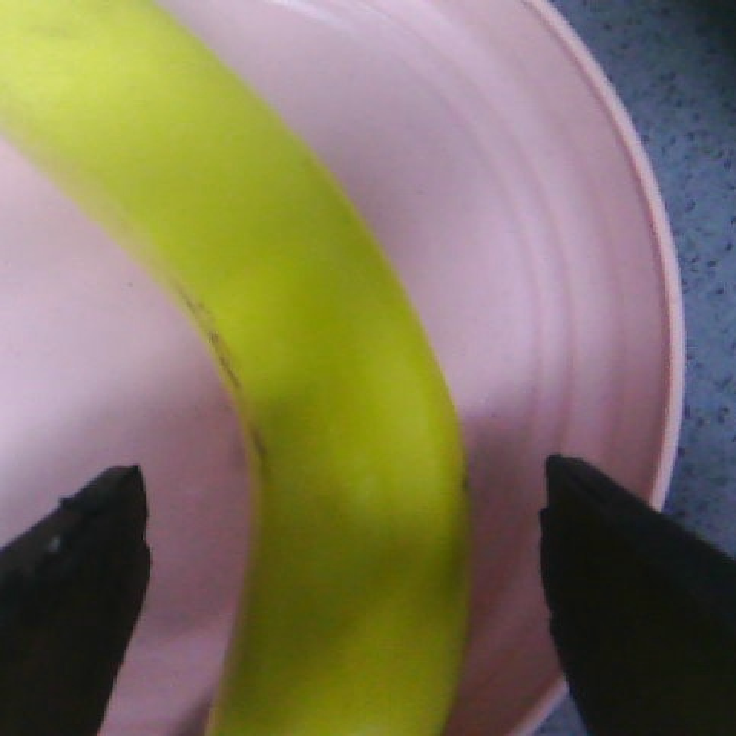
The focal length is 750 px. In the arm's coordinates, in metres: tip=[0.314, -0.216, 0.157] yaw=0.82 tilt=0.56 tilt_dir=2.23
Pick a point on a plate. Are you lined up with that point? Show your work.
Plate: at (3, 307)
Spot straight below the gripper: (336, 549)
Offset right in the picture: about -0.064 m
Offset up in the picture: about 0.043 m
Picture right, in the arm's axes = (cos(yaw), sin(yaw)) = (cos(0.82), sin(0.82)) = (0.682, 0.731)
Picture up, in the arm's axes = (-sin(yaw), cos(yaw)) = (-0.731, 0.682)
Move = offset right * picture right + offset up * picture up = -0.064 * (0.682, 0.731) + 0.043 * (-0.731, 0.682) = (-0.075, -0.017) m
Target = tip + move = (0.314, -0.216) + (-0.075, -0.017) = (0.239, -0.233) m
Distance to move = sqrt((-0.075)^2 + (-0.017)^2) = 0.077 m
Lined up (within 0.02 m)? 0.077 >= 0.02, so no
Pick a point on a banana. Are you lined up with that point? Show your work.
Banana: at (310, 399)
Spot straight below the gripper: (336, 549)
Offset right in the picture: about -0.006 m
Offset up in the picture: about 0.024 m
Picture right, in the arm's axes = (cos(yaw), sin(yaw)) = (cos(0.82), sin(0.82)) = (0.682, 0.731)
Picture up, in the arm's axes = (-sin(yaw), cos(yaw)) = (-0.731, 0.682)
Move = offset right * picture right + offset up * picture up = -0.006 * (0.682, 0.731) + 0.024 * (-0.731, 0.682) = (-0.022, 0.012) m
Target = tip + move = (0.314, -0.216) + (-0.022, 0.012) = (0.292, -0.204) m
Distance to move = sqrt((-0.022)^2 + 0.012^2) = 0.025 m
Lined up (within 0.02 m)? 0.025 >= 0.02, so no
